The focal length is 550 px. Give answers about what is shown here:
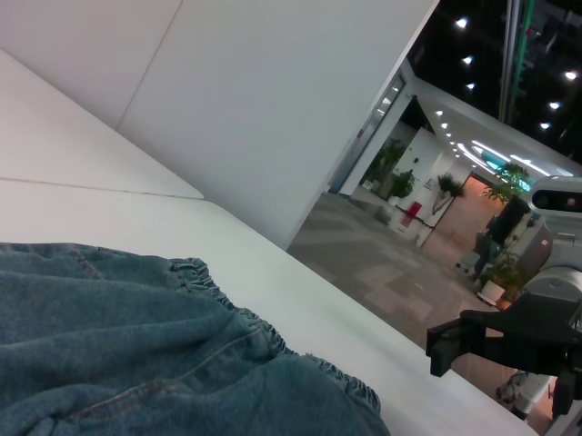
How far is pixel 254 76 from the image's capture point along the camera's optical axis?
93.2cm

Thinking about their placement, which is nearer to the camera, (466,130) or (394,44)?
(394,44)

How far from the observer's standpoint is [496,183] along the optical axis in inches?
223.65

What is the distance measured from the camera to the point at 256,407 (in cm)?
34.9

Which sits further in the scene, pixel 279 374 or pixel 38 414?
pixel 279 374

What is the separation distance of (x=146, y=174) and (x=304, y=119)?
0.905ft

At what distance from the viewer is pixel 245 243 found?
75.5 cm

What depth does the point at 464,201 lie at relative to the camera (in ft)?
18.746

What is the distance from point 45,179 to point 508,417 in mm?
605

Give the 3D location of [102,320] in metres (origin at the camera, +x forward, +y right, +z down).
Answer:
(0.355, -0.116, 0.063)

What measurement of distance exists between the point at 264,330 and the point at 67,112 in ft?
2.057

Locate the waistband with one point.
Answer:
[226, 304]

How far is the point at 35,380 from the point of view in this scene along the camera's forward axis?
0.264 m

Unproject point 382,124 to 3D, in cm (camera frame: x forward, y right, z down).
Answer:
(592.9, 103.8, -102.9)

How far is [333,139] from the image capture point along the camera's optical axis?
0.913m

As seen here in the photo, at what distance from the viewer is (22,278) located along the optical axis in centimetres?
34.3

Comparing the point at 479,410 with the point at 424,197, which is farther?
the point at 424,197

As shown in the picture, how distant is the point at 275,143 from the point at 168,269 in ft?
1.621
